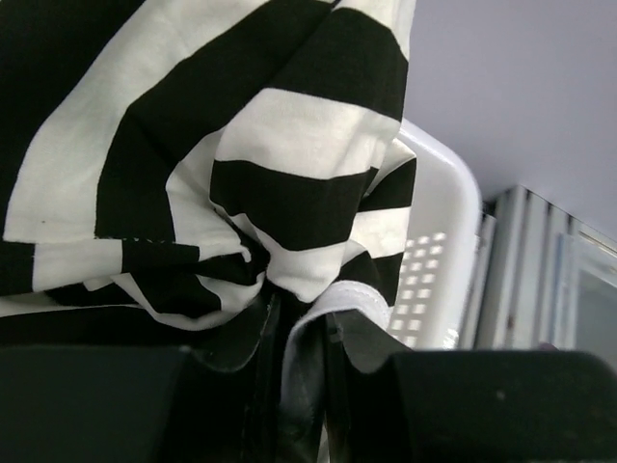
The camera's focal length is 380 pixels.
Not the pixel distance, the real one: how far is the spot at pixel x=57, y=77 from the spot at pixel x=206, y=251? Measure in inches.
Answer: ~3 inches
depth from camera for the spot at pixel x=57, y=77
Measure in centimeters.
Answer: ~12 centimeters
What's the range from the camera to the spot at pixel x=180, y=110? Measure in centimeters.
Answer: ~11 centimeters
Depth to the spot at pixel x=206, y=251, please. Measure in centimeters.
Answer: ~10 centimeters
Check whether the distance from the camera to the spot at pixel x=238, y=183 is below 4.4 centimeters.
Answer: no
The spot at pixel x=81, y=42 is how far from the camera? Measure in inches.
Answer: ~5 inches
